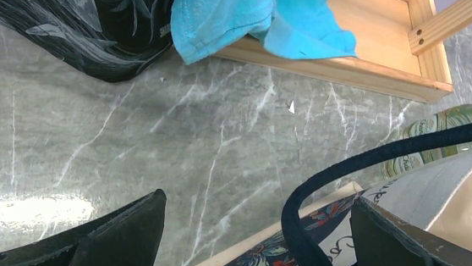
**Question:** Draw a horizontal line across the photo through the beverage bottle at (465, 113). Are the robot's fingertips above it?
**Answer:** no

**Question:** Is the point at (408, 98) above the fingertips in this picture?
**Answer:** yes

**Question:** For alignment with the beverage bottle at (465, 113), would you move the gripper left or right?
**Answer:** right

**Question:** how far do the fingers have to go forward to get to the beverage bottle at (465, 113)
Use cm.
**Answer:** about 27.2 cm

